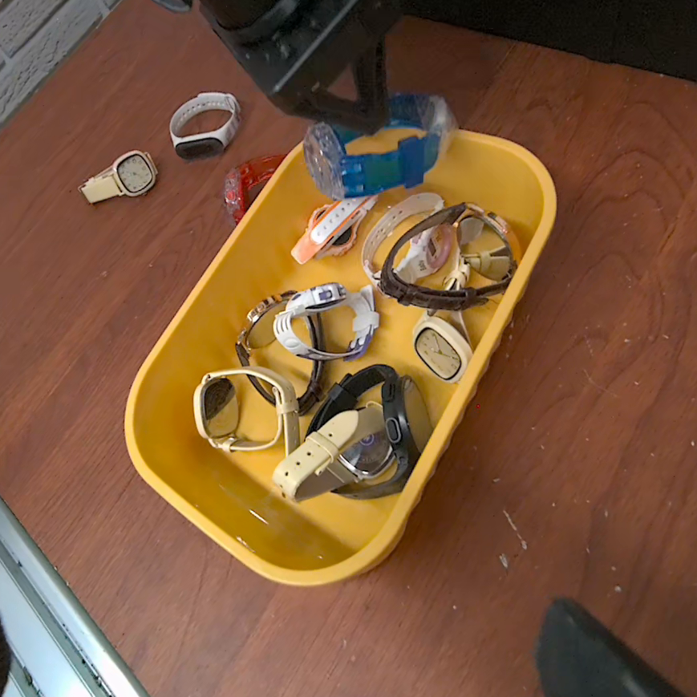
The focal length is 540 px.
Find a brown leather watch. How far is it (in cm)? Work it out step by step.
Location: (496, 264)
Edge pixels: (391, 297), (507, 228)
Size in the image = sqrt((507 - 391)^2 + (297 - 228)^2) = 135 px
True size: about 7.9 cm
Distance = focal length * true size / size in the image = 540 * 7.9 / 135 = 31.6 cm
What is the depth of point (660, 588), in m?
0.234
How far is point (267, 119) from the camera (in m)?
0.478
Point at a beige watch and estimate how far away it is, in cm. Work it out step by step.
Location: (127, 177)
Edge pixels: (93, 203), (152, 160)
Size in the image = sqrt((152 - 93)^2 + (203 - 160)^2) = 73 px
True size: about 6.7 cm
Distance = focal length * true size / size in the image = 540 * 6.7 / 73 = 49.6 cm
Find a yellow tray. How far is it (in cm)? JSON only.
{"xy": [319, 541], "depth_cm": 28.9}
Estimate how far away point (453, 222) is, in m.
0.323
